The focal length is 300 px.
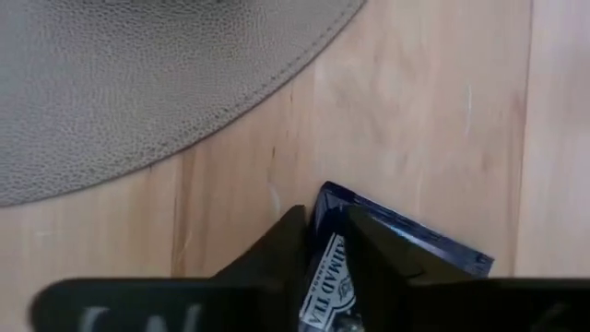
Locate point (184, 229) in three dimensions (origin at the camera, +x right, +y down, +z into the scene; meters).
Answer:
(-0.033, 0.018, 0.088)

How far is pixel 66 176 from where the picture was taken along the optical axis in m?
0.083

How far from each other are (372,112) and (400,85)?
14 millimetres

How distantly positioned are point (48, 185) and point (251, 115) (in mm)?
60

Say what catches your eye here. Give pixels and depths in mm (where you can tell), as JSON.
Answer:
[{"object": "bench", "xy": [424, 120], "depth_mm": 99}, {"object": "dark blue tea sachet", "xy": [405, 234]}, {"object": "round grey mat", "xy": [138, 83], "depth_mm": 85}]

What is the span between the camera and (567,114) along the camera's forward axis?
110 mm

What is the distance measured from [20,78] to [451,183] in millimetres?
132

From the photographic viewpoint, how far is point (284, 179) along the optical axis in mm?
92

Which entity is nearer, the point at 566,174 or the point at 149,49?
the point at 149,49

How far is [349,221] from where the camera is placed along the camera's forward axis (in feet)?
0.303

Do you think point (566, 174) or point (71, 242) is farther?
point (566, 174)

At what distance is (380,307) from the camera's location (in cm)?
7.3

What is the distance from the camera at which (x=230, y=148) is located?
0.090 m

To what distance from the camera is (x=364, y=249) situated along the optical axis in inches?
3.20

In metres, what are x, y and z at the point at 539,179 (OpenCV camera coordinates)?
(0.089, 0.004, 0.108)

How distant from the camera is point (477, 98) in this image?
0.103 metres

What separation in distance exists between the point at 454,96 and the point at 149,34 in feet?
0.323

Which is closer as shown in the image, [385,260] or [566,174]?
[385,260]
